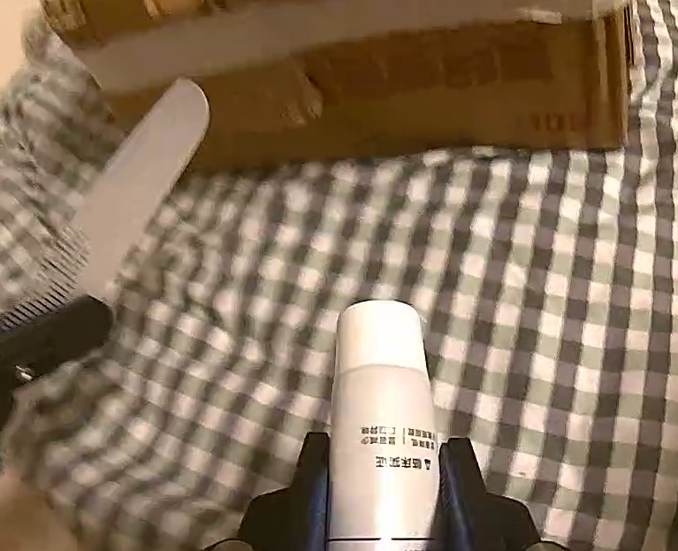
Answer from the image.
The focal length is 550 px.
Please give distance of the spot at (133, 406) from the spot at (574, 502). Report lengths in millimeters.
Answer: 187 millimeters
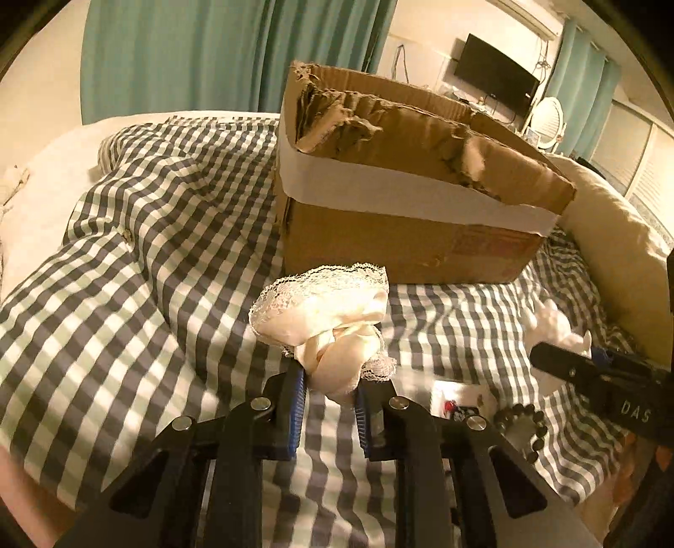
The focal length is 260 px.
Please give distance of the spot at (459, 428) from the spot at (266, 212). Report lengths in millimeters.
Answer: 244 millimeters
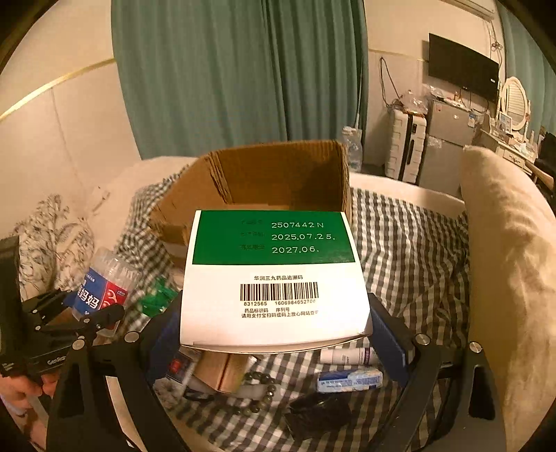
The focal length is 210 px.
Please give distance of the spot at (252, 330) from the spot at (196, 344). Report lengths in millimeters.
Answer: 26 millimeters
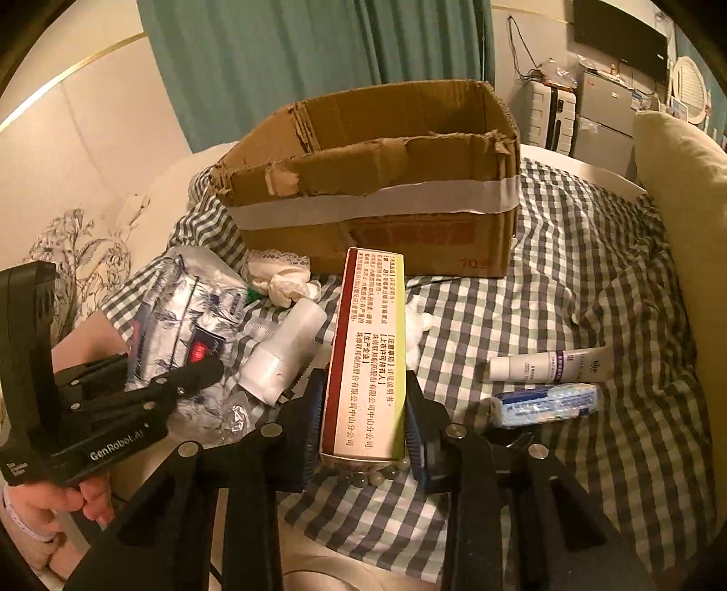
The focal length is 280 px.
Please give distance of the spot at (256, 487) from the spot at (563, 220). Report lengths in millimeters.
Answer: 383 millimeters
